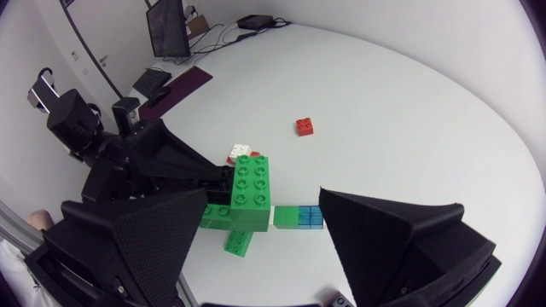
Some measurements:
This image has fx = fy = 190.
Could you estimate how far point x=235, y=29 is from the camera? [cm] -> 109.5 cm
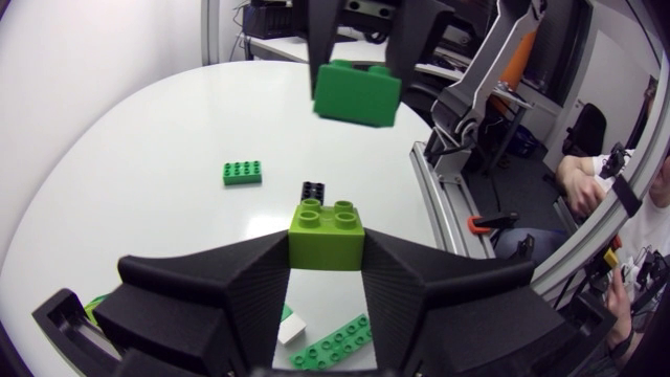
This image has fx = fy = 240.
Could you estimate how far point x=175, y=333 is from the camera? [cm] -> 2.8 cm
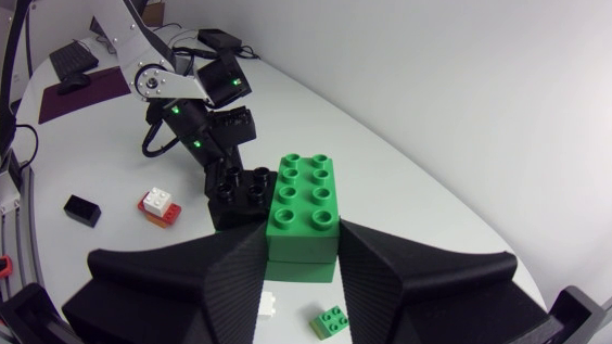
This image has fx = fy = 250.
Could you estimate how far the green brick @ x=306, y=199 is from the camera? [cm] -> 11.5 cm
